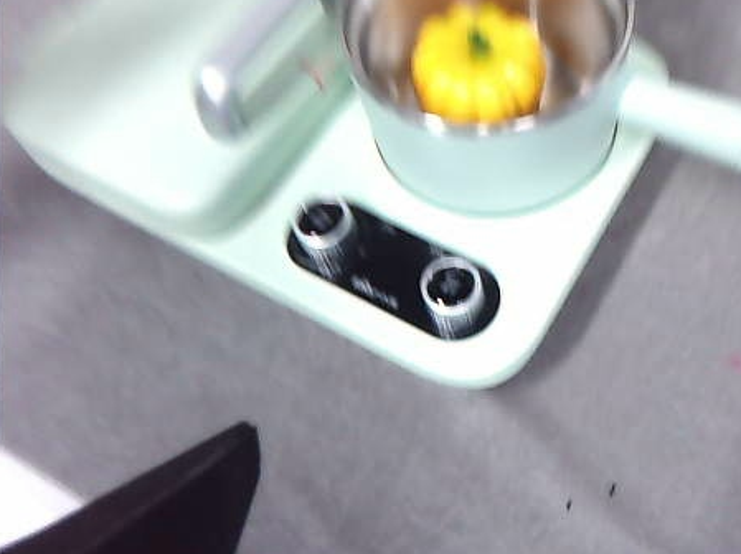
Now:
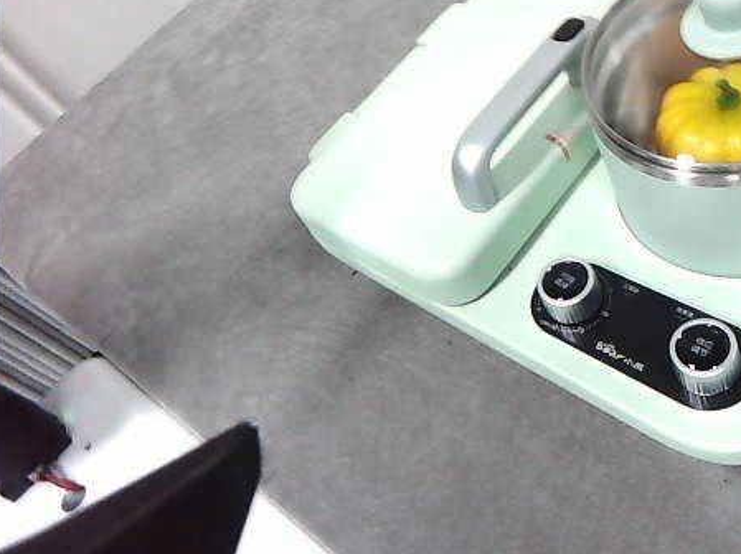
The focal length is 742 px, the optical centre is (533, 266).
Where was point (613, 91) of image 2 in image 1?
[368, 31]
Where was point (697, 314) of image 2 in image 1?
[446, 254]
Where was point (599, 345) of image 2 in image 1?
[355, 281]
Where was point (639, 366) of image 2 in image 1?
[392, 302]
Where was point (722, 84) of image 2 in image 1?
[474, 36]
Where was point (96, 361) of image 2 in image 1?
out of view
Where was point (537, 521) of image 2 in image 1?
[292, 448]
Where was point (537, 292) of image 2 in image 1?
[290, 228]
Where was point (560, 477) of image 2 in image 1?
[315, 405]
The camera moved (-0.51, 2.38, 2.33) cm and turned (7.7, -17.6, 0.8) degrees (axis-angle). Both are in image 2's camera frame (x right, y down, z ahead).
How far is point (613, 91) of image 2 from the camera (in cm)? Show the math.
In image 1: (368, 31)
Lens distortion: small
Without the rotation = (368, 31) rotated by (-7.7, 17.6, -0.8) degrees = (598, 142)
Disparity in y = 142 - 91 = 51 px
Pixels from centre = 142 - 266 = -124 px
Depth = (focal length * move down - pixels from centre * move ahead) / disparity = (742 * 2.38 - (-124) * 2.33) / 51 = (1765.96 - (-288.92)) / 51 = 2054.88 / 51 = 40.3 cm
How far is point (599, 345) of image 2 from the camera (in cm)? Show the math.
In image 1: (355, 281)
Lens distortion: small
Without the rotation = (355, 281) rotated by (-7.7, 17.6, -0.8) degrees = (587, 382)
Disparity in y = 382 - 345 = 37 px
Pixels from centre = 382 - 266 = 116 px
Depth = (focal length * move down - pixels from centre * move ahead) / disparity = (742 * 2.38 - 116 * 2.33) / 37 = (1765.96 - 270.28) / 37 = 1495.68 / 37 = 40.4 cm
